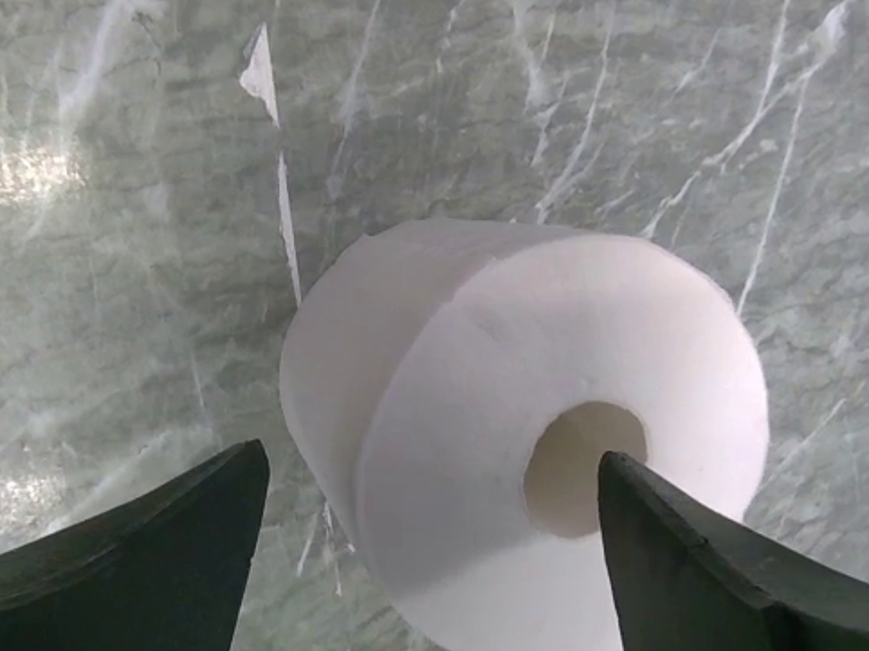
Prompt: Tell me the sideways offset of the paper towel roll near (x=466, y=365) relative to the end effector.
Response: Estimate: 0.3 in to the right.

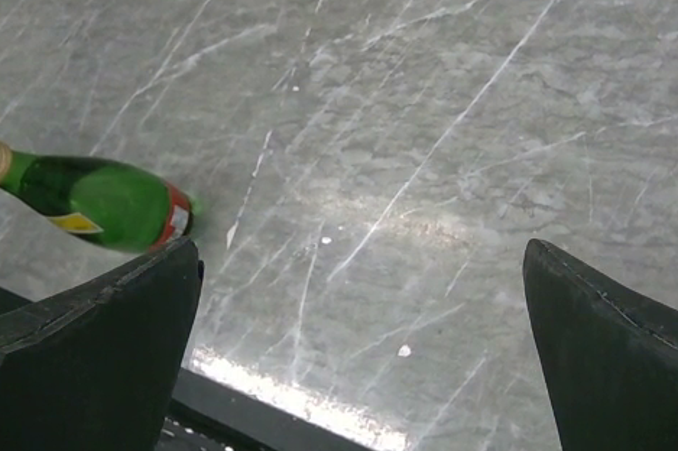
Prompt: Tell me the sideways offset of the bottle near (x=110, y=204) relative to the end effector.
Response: Estimate: 7.5 in to the left.

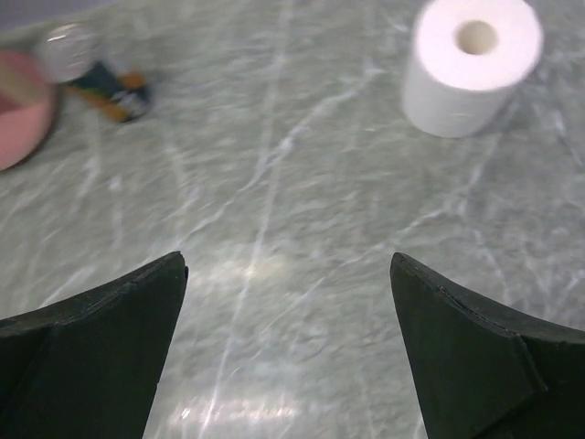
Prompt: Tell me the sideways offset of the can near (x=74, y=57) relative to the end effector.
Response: Estimate: 9.6 in to the left.

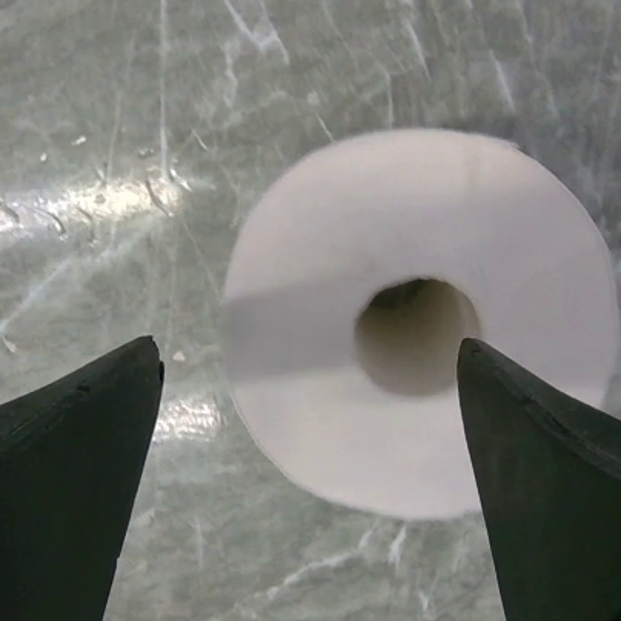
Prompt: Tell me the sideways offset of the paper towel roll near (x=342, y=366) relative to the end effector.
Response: Estimate: 0.4 in to the right.

